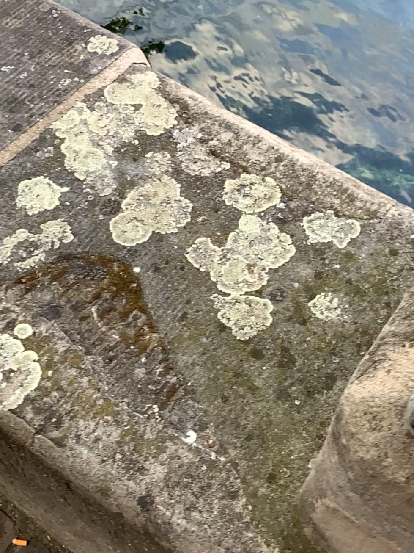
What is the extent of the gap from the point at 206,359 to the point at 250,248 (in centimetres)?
12

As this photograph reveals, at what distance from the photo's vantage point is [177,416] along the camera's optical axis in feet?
1.86

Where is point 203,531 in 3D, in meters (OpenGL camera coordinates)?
(0.00, -0.19, -0.52)

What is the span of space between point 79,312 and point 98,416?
105mm

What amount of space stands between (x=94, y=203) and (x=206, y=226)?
116 millimetres

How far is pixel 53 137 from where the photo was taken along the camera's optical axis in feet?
2.42

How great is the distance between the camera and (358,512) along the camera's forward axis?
1.32 feet

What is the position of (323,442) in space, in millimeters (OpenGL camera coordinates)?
(68, -97, -396)

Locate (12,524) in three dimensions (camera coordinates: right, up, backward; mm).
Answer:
(-330, -422, -1171)

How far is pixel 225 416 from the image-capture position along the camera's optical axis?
0.57 metres

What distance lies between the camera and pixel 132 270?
65 cm

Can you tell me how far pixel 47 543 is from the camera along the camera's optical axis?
1.16 meters

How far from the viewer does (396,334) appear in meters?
0.37

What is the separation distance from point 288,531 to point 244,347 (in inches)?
6.3

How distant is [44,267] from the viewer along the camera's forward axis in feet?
2.13

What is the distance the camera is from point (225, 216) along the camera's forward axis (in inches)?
26.7
